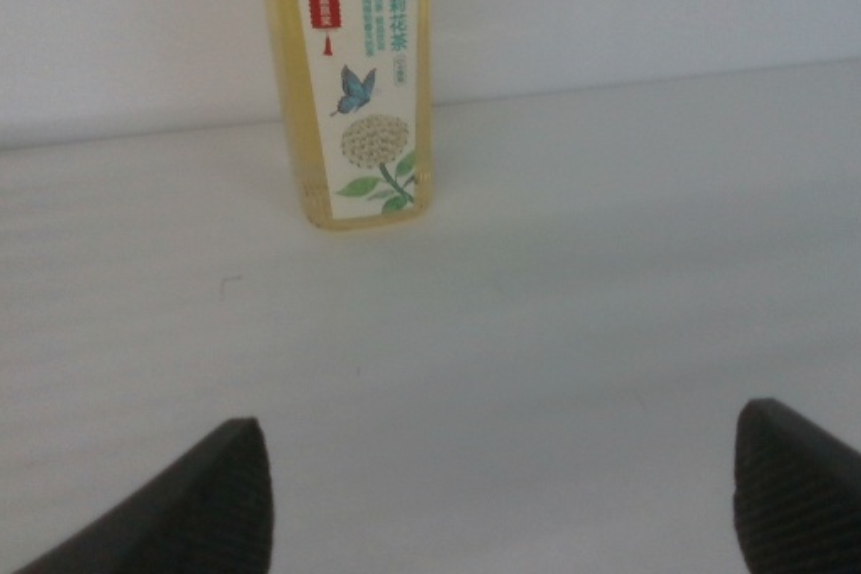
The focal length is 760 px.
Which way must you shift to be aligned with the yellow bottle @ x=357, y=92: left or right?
left

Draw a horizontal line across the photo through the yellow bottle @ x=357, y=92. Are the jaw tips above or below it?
below

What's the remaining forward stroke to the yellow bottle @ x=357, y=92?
about 214 millimetres

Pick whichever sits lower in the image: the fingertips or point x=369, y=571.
point x=369, y=571

